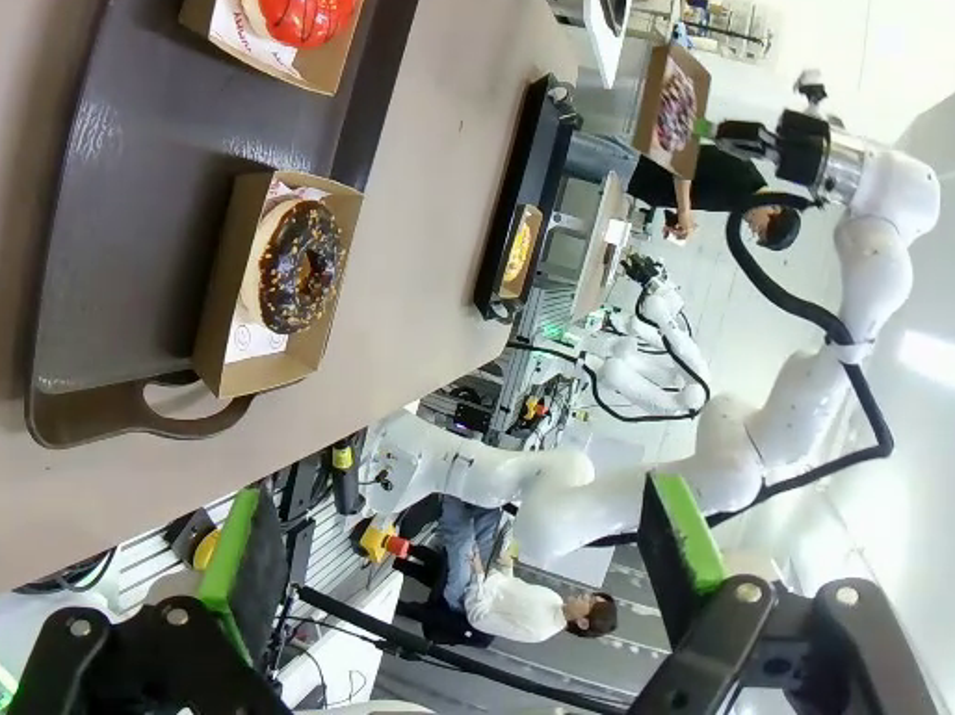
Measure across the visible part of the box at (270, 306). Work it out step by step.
Physical size ≈ 15.0 cm
Edges: (250, 392), (303, 174)
Apparent size = √((303 − 250)² + (392 − 174)²) = 224 px
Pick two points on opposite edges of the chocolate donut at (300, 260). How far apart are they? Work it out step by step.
Physical size ≈ 9.0 cm
Edges: (284, 332), (312, 201)
Apparent size = √((312 − 284)² + (332 − 201)²) = 134 px
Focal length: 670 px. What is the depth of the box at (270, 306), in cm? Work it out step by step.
Distance = focal length × physical size / apparent size = 670 × 15.0 / 224 = 44.9 cm
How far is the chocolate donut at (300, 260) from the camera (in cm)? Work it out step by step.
Distance = focal length × physical size / apparent size = 670 × 9.0 / 134 = 45.0 cm
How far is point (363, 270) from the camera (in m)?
0.616
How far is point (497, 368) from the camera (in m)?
2.702
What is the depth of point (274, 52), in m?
0.369
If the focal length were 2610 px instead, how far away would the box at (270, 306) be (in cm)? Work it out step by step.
Distance = focal length × physical size / apparent size = 2610 × 15.0 / 224 = 174.8 cm
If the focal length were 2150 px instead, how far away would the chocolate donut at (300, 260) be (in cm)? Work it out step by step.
Distance = focal length × physical size / apparent size = 2150 × 9.0 / 134 = 144.4 cm
